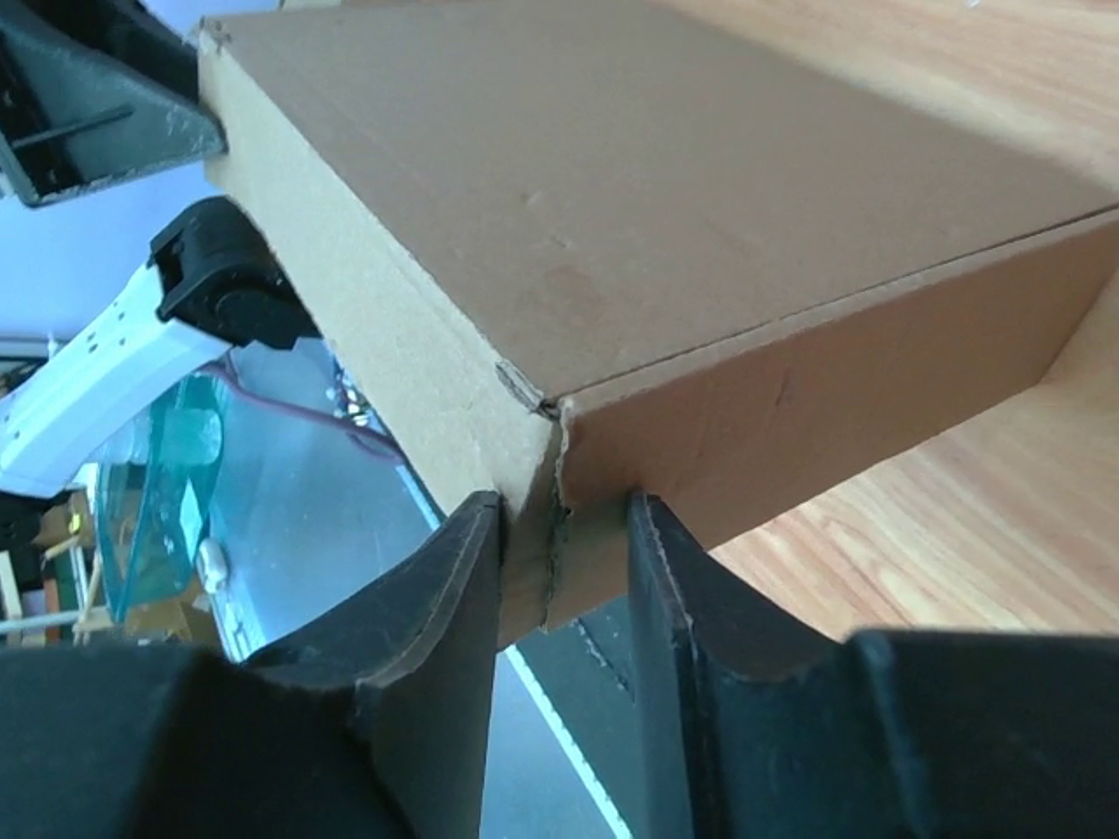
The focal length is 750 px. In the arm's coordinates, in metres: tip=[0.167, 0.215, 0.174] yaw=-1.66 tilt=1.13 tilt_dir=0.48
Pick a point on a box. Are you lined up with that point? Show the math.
Box: at (674, 275)
Where the gripper would land if lowered vertically: (918, 462)
Offset right in the picture ≈ 0.017 m (measured in the arm's xy plane; from this camera angle, the point appears left of the landing spot)
Offset up in the picture ≈ 0.046 m
Picture right, in the arm's axes = (cos(yaw), sin(yaw)) = (cos(-1.66), sin(-1.66)) = (-0.089, -0.996)
Picture up, in the arm's axes = (-sin(yaw), cos(yaw)) = (0.996, -0.089)
Move = offset right × picture right + offset up × picture up = 0.017 × (-0.089, -0.996) + 0.046 × (0.996, -0.089) = (0.044, -0.021) m
Goal = tip + move = (0.167, 0.215) + (0.044, -0.021) = (0.211, 0.194) m
Distance to move = √(0.044² + (-0.021)²) = 0.049 m
Lined up (within 0.02 m)? 0.049 ≥ 0.02, so no
